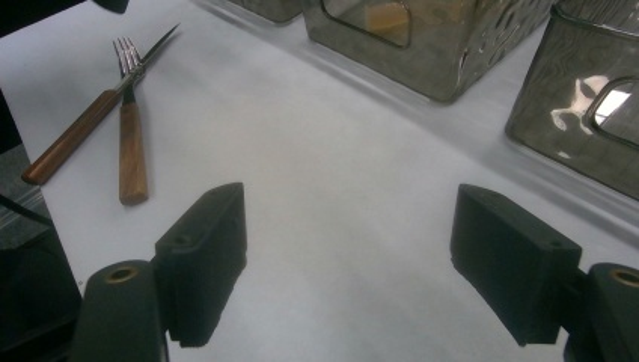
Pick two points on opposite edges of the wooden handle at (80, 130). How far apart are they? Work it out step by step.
Actual size ≈ 9.7 cm
Endpoints: (29, 182), (118, 93)
Size in pixels = √((118 - 29)² + (182 - 93)²) = 126 px
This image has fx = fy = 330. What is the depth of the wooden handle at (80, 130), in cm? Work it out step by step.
Depth = focal length · actual size / size in pixels = 330 · 9.7 / 126 = 25.4 cm
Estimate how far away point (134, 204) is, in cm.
21.7
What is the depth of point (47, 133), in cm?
27.7
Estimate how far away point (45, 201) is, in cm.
23.2
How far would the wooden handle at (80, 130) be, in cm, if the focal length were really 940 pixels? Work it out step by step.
Depth = focal length · actual size / size in pixels = 940 · 9.7 / 126 = 72.4 cm
